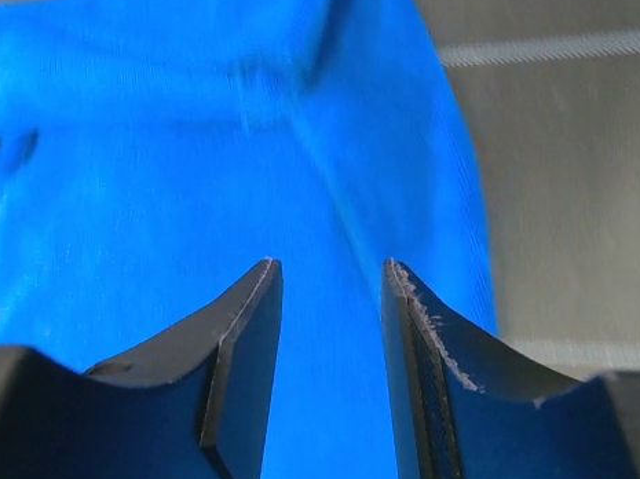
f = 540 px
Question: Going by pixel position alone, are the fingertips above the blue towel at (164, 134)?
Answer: No.

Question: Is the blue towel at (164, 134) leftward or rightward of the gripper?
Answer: Left.

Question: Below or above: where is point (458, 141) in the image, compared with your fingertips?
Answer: Above.

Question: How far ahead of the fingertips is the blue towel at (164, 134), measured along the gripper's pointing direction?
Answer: 0.083 m.

